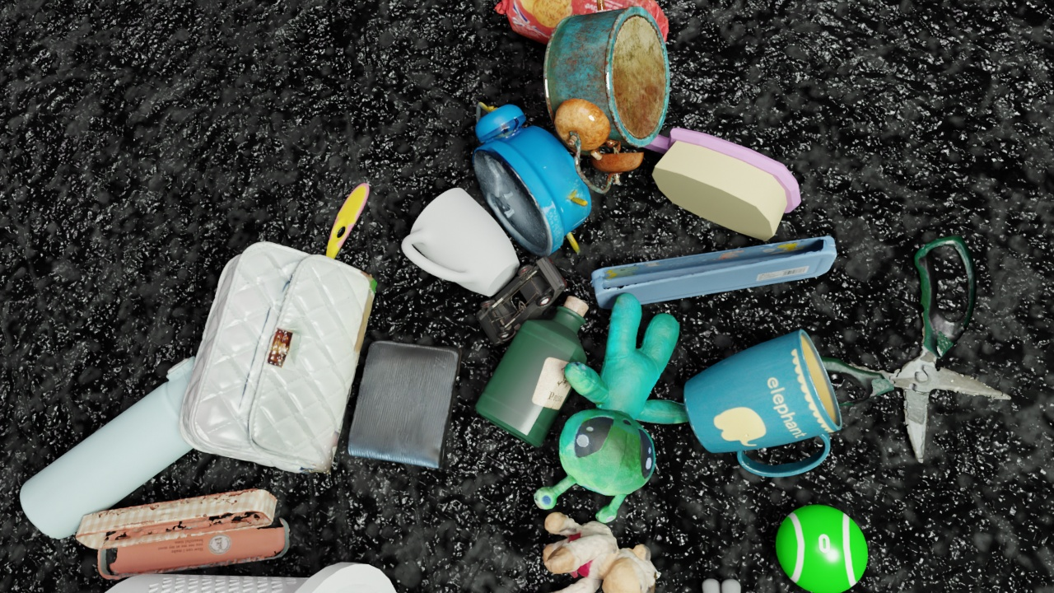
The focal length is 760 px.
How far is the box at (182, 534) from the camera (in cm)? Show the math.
Edge pixels: (88, 547), (282, 522)
True span ≈ 17.7 cm
Span in the image = √((282 - 88)² + (547 - 522)²) = 196 px
Depth = focal length × true span / span in the image = 760 × 17.7 / 196 = 68.6 cm
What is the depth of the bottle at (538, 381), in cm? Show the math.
Edge pixels: (579, 299), (505, 430)
True span ≈ 13.3 cm
Span in the image = √((579 - 505)² + (430 - 299)²) = 150 px
Depth = focal length × true span / span in the image = 760 × 13.3 / 150 = 67.4 cm
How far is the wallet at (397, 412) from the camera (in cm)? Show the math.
Edge pixels: (413, 344), (393, 462)
True span ≈ 10.9 cm
Span in the image = √((413 - 393)² + (462 - 344)²) = 120 px
Depth = focal length × true span / span in the image = 760 × 10.9 / 120 = 69.0 cm
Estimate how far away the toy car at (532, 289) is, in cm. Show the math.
Edge pixels: (485, 334), (557, 268)
True span ≈ 8.9 cm
Span in the image = √((557 - 485)² + (334 - 268)²) = 98 px
Depth = focal length × true span / span in the image = 760 × 8.9 / 98 = 69.0 cm
